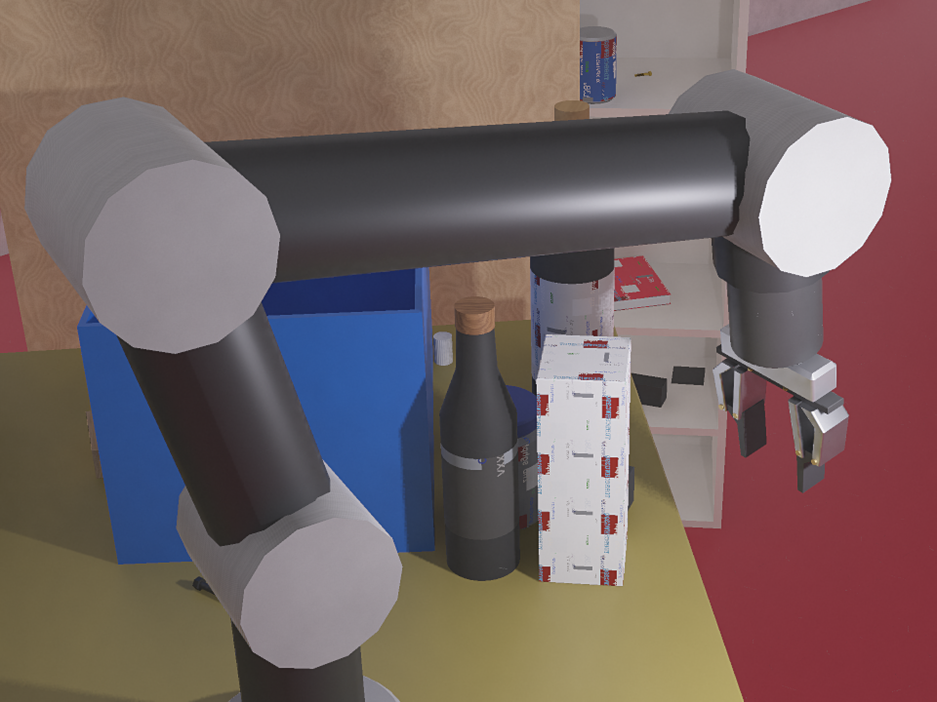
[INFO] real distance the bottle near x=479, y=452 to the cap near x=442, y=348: 37.4 cm.
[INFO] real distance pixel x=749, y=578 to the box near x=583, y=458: 162.1 cm.
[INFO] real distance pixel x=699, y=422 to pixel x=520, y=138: 192.1 cm.
